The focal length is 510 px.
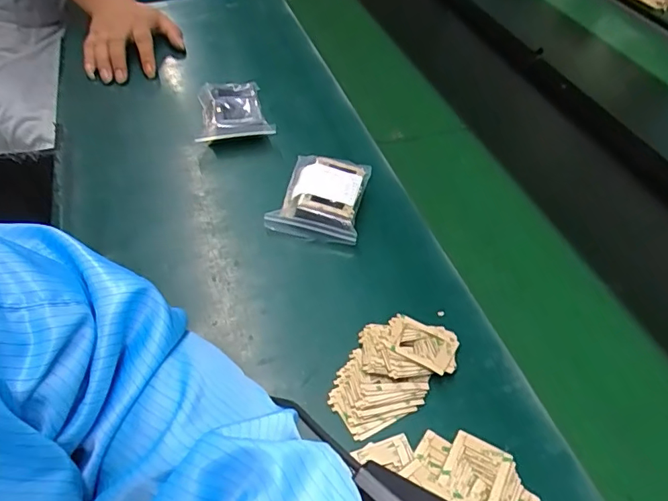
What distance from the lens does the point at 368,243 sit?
0.489 meters

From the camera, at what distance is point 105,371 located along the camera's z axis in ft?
0.871

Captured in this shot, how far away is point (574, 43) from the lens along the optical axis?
1195 mm

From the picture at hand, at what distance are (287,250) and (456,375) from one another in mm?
195

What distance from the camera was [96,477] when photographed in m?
0.280

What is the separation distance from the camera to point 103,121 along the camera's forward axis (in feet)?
2.089

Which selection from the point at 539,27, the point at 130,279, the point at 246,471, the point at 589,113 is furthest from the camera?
the point at 539,27

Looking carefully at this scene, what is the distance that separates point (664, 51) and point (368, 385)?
0.937 meters

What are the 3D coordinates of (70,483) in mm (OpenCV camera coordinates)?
(-130, 114, 248)

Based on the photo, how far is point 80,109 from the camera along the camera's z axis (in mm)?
654

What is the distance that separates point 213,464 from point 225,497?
0.017 metres

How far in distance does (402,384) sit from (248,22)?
0.703 meters

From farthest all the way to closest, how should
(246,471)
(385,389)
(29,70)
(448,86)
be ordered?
1. (448,86)
2. (29,70)
3. (385,389)
4. (246,471)

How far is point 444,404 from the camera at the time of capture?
384mm

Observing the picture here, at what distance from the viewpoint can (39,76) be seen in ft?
3.323

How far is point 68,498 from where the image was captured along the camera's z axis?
0.802ft

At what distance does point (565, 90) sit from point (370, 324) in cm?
48.1

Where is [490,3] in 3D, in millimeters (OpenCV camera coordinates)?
(338, -535, 1105)

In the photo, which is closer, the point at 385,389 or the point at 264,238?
the point at 385,389

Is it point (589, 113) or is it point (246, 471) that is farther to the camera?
point (589, 113)

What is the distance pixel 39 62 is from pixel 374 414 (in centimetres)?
104.9

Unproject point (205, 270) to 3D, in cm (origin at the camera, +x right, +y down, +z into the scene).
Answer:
(-11.9, 1.8, 46.8)
